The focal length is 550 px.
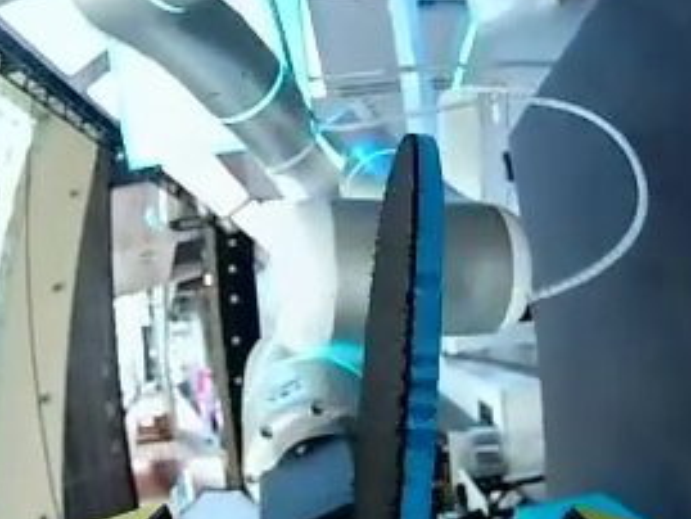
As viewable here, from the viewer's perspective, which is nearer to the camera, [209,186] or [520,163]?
[520,163]

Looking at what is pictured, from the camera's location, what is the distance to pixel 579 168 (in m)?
0.717

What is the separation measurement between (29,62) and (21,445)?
3.888 meters

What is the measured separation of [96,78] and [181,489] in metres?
4.511

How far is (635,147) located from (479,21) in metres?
1.791

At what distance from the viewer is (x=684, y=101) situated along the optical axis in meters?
0.429

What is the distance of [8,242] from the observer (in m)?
5.036

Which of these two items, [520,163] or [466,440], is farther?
[466,440]

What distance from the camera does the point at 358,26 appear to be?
13.174 ft

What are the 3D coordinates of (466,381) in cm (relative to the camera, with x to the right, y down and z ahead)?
(80.1, 80.5, 348.3)

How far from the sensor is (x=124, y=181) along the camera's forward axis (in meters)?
6.271

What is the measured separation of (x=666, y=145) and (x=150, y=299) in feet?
19.799

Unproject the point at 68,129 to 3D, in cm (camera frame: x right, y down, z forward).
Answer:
(-329.2, -159.9, 575.6)

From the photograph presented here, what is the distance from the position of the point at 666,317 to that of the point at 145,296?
19.794 ft

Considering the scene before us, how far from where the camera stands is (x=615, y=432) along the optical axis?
2.099ft

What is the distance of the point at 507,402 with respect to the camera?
8.270ft

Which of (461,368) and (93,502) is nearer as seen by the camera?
(461,368)

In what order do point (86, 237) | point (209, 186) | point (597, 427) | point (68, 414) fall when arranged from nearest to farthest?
point (597, 427) < point (68, 414) < point (86, 237) < point (209, 186)

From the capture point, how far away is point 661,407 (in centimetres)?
51.8

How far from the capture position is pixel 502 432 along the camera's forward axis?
2498mm

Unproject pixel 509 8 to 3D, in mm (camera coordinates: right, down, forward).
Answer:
(656, -1041, 1993)

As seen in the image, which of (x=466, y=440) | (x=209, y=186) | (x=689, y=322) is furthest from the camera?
(x=209, y=186)

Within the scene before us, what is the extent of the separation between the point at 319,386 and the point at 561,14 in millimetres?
2201
